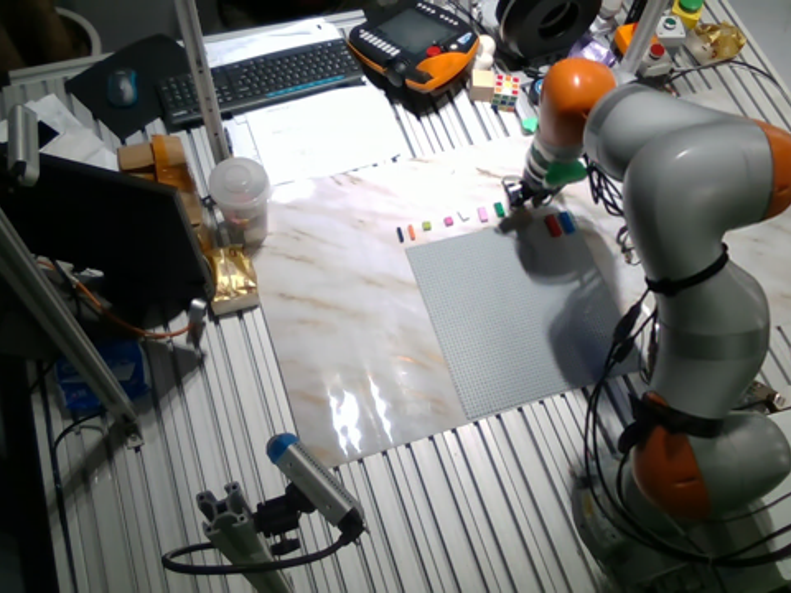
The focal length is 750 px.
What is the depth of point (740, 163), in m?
0.85
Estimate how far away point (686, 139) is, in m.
0.87
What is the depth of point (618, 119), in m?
1.03
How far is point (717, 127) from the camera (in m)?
0.89
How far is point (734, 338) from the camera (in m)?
0.91
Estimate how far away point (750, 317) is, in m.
0.91
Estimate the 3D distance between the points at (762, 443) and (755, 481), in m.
0.05
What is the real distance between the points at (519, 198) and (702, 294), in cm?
68.9
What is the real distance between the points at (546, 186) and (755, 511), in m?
0.71
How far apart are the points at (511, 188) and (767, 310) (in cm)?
66.1
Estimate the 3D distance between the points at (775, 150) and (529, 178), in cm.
62.6
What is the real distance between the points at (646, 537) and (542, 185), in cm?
66.3
